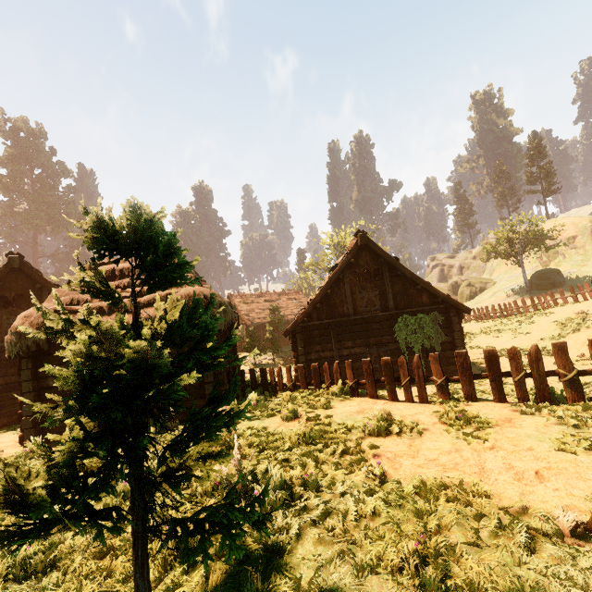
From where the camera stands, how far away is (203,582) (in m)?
2.87

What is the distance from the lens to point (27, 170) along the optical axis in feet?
224

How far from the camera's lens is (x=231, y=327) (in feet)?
53.1

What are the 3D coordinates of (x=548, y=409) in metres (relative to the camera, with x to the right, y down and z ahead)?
(4.99, 2.24, 5.84)

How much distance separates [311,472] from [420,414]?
138 inches

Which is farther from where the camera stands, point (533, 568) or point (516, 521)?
point (516, 521)

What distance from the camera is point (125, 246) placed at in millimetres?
2371

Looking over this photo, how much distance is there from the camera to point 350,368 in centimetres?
906

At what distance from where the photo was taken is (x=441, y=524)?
10.7 ft

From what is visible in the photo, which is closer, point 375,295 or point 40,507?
point 40,507

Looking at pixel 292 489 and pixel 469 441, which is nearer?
pixel 292 489

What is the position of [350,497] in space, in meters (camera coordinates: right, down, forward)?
(0.72, 2.66, 3.92)

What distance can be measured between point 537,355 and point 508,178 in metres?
75.0

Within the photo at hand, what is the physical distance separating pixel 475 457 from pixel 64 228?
3217 inches

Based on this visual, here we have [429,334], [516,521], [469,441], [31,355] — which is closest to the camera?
[516,521]

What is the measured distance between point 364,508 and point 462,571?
1239 millimetres

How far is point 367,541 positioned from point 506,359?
18373 millimetres

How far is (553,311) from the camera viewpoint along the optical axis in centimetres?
2070

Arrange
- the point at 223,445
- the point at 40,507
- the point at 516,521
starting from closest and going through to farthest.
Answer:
the point at 40,507
the point at 516,521
the point at 223,445

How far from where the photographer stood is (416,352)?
14.6 meters

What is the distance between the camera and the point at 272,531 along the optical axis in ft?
11.3

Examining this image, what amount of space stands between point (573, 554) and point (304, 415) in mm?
5192

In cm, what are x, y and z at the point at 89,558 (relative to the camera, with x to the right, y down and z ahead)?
(-237, 301, 339)
